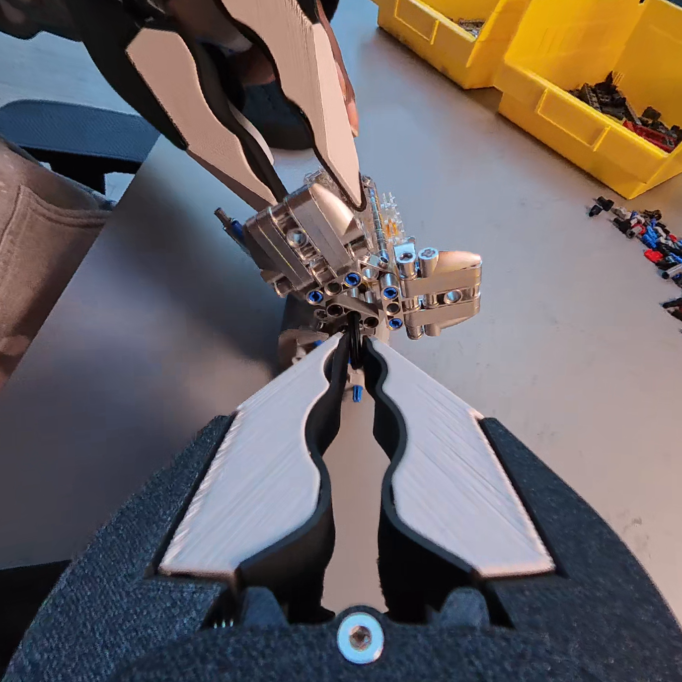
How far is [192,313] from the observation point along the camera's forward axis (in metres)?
0.237

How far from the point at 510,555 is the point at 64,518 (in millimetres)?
174

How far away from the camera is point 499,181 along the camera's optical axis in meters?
0.396

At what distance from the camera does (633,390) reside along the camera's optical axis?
25.3 centimetres

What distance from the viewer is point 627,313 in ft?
0.989

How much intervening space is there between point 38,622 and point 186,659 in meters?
0.025

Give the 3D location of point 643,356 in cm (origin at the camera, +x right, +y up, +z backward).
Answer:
(21.6, -1.3, -27.5)

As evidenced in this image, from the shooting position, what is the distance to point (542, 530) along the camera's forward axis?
6.5cm

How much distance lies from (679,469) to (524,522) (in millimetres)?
230

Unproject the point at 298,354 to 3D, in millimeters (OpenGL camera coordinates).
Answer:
(-20, -8, -199)

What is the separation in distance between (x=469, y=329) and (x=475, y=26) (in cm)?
62.3

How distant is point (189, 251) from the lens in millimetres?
267

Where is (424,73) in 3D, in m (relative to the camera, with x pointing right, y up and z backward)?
(0.107, 0.325, -0.531)

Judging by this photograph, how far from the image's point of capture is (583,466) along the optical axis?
210mm

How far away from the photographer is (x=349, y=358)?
14.1cm

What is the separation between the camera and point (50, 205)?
0.261 metres
